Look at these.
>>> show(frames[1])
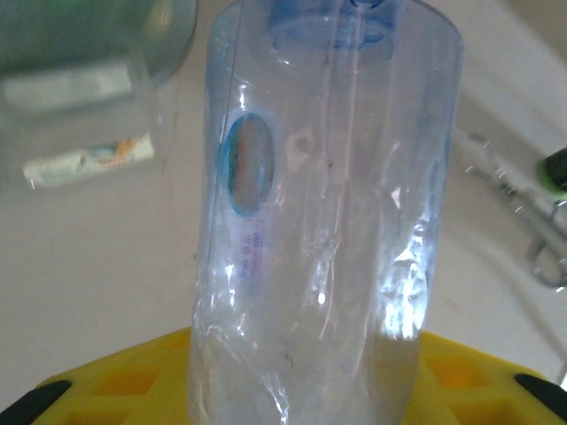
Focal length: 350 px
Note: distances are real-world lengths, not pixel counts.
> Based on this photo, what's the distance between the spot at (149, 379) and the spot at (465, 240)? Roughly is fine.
327 millimetres
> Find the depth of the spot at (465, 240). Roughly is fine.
329 millimetres
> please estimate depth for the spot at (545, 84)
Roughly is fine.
467 millimetres
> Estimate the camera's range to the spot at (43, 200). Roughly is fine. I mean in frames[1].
236 millimetres
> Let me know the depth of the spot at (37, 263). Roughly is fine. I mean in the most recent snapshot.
222 millimetres
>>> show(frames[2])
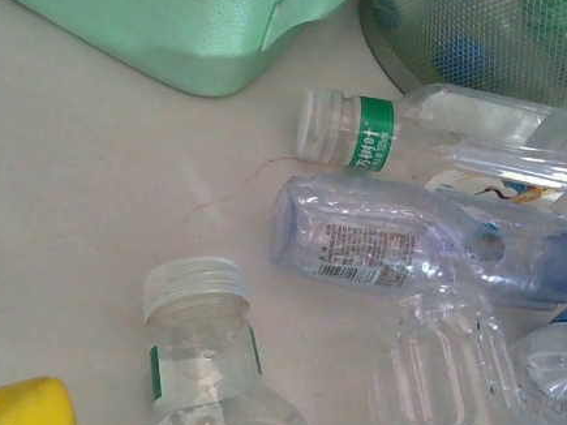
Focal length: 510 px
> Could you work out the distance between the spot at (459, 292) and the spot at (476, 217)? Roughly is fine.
46 millimetres
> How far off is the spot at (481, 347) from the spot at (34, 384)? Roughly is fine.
166 millimetres
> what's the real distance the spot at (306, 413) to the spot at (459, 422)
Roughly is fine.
69 millimetres
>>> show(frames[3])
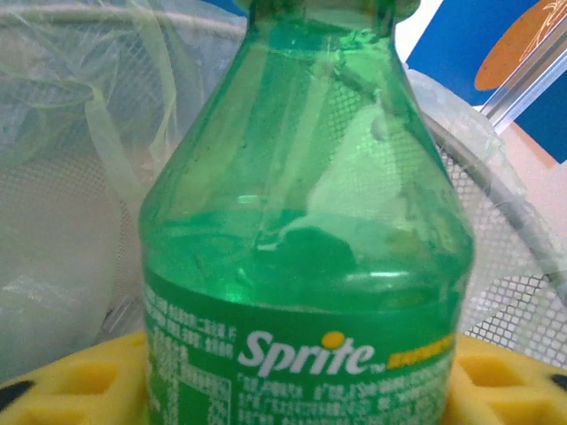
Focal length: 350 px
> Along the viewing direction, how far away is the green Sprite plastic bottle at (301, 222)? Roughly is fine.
54 millimetres
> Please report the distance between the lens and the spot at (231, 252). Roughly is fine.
53 millimetres
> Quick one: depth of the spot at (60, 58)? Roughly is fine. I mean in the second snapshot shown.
286 millimetres
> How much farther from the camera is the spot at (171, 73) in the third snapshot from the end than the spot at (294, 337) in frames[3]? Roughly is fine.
253 millimetres
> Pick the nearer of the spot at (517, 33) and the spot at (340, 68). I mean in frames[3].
the spot at (340, 68)
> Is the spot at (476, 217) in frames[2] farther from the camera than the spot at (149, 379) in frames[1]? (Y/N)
Y
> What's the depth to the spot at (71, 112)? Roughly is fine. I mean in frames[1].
263 millimetres
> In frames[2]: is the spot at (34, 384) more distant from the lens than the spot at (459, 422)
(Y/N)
N
